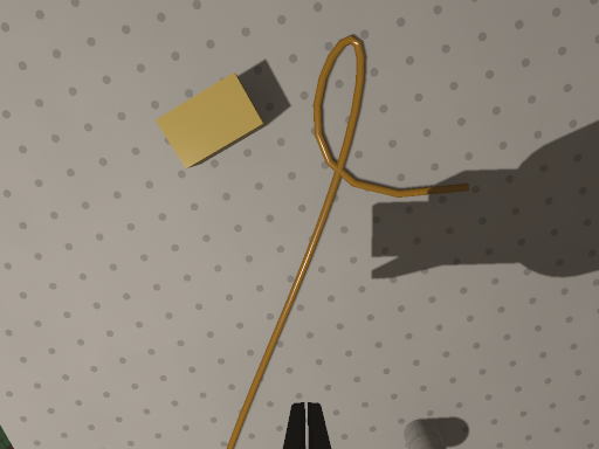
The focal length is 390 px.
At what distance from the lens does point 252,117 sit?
18.6cm

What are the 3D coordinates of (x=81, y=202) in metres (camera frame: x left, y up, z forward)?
(0.128, 0.013, 0.227)

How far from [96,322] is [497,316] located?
255 millimetres

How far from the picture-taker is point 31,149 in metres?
0.220

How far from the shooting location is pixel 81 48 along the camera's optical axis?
0.682 feet

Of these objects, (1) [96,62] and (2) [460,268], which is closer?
(1) [96,62]

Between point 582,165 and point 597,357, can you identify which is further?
point 597,357

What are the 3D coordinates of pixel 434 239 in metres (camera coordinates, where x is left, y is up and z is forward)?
(-0.082, -0.009, 0.234)

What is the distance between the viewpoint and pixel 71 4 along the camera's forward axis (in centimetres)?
20.3

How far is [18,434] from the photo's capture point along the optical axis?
26.2 centimetres

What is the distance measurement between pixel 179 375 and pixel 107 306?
6.5 centimetres

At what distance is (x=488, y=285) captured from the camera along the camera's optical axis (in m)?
0.241

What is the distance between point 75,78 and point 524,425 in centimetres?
35.6

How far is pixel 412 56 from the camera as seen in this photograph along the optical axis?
0.211 meters

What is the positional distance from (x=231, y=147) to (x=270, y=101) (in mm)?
34

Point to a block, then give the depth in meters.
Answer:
(212,121), 0.186 meters

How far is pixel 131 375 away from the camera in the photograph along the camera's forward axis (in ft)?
0.831
